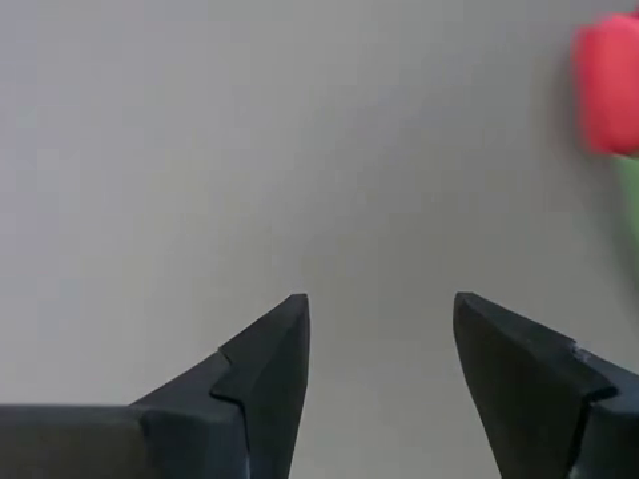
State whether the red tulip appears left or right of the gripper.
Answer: Confirmed: right.
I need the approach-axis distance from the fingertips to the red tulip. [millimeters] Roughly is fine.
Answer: Around 58 mm to go.
